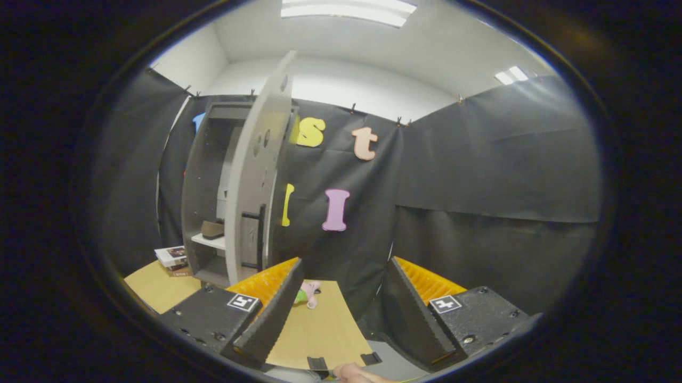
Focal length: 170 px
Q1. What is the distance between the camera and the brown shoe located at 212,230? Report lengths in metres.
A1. 0.528 metres

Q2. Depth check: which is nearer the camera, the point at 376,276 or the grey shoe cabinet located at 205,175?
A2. the grey shoe cabinet located at 205,175

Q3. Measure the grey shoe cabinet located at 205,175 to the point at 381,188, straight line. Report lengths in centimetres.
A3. 101.3 centimetres

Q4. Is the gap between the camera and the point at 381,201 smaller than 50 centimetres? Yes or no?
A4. no

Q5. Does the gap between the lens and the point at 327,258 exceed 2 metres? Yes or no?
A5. no

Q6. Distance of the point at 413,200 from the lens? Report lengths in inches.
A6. 37.4 inches

